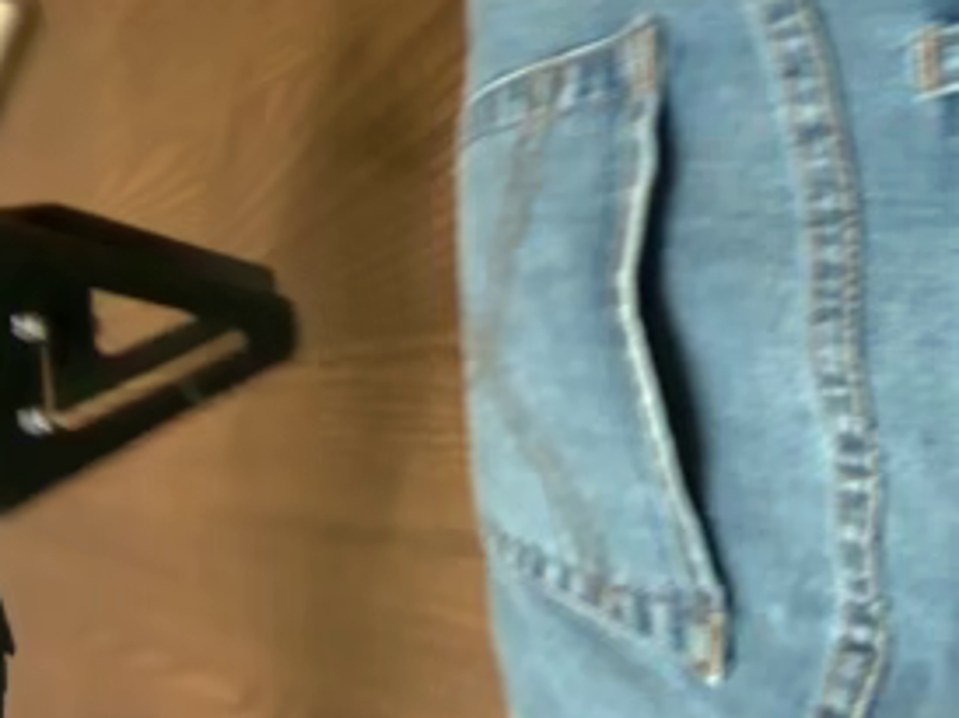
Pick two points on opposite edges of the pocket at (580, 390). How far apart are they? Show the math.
Actual size: about 13.3 cm
Edge pixels: (543, 61), (608, 625)
Size in the image = sqrt((608 - 543)^2 + (625 - 61)^2) = 568 px
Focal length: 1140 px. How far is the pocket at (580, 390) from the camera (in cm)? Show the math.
Distance from the camera = focal length * actual size / size in the image = 1140 * 13.3 / 568 = 26.7 cm
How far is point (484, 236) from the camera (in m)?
0.287
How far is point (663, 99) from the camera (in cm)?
23.7
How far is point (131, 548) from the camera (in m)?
0.685
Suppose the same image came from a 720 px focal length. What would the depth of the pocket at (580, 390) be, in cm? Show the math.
Distance from the camera = focal length * actual size / size in the image = 720 * 13.3 / 568 = 16.9 cm
